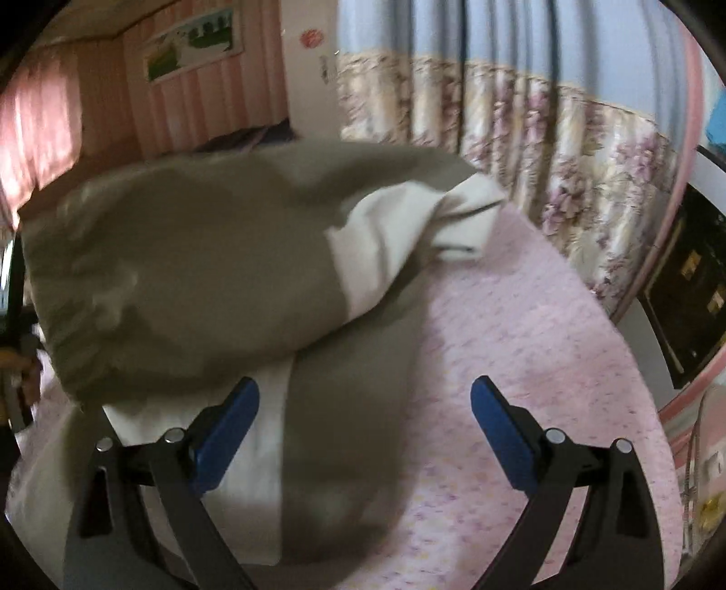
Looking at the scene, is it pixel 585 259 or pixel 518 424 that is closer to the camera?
pixel 518 424

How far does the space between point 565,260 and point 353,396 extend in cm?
28.3

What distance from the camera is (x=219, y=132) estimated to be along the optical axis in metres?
2.48

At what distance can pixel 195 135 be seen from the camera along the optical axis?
2.42m

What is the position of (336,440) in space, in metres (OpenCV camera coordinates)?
(-0.016, 0.080, 0.142)

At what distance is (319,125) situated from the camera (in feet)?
7.06

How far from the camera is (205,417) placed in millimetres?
77

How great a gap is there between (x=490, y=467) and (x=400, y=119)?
0.52m

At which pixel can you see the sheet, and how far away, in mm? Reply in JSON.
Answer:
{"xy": [521, 341], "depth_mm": 186}

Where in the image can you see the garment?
(181,253)

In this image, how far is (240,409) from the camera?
90 mm

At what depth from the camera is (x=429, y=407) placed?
156 millimetres

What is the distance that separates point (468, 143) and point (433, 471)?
0.55 meters

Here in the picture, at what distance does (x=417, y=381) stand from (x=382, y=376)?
0.074 ft

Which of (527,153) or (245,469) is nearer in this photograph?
(245,469)

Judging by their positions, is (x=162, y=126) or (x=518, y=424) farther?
(x=162, y=126)

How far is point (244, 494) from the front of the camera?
118 millimetres

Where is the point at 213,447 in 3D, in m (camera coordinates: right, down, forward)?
(-0.046, 0.046, 0.068)

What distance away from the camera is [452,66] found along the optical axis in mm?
359
